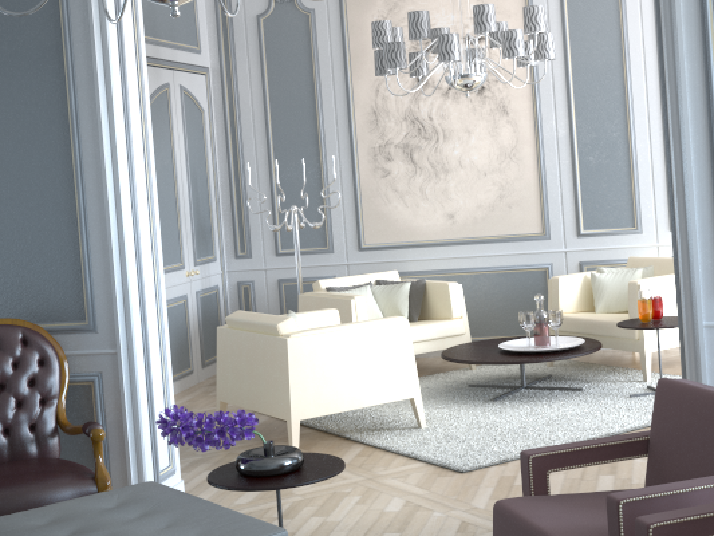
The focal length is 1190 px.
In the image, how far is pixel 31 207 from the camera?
457 centimetres

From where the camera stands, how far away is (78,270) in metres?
4.54

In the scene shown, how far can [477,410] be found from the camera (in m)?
6.08

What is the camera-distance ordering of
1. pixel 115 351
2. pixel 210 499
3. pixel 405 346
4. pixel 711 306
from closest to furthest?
pixel 711 306, pixel 115 351, pixel 210 499, pixel 405 346

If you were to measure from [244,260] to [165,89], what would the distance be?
1.41 m

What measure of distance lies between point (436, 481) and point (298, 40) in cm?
404

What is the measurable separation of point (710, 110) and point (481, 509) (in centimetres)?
165

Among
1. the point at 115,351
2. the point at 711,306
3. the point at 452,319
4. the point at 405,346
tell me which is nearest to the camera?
the point at 711,306

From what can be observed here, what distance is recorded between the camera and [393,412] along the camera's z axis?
6.23 m

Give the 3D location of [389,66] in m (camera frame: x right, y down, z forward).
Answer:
(0.17, -1.05, 6.12)

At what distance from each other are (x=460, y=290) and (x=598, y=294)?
2.73 feet

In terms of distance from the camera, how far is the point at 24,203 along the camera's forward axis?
15.0ft

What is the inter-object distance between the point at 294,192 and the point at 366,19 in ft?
4.16

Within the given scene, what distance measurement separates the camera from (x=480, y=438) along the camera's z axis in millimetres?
5447

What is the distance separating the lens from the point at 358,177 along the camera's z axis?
7.98m

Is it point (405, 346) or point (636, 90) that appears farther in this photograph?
point (636, 90)

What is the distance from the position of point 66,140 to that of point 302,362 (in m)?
1.57

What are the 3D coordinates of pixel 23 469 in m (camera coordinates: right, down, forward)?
(-1.15, 0.69, 4.19)

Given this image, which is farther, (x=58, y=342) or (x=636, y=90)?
(x=636, y=90)

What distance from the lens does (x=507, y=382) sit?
22.2ft

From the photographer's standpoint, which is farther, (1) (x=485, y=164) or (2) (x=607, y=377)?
(1) (x=485, y=164)

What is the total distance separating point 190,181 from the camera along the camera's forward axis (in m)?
7.77

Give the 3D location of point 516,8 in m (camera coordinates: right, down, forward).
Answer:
(1.04, -1.68, 7.61)
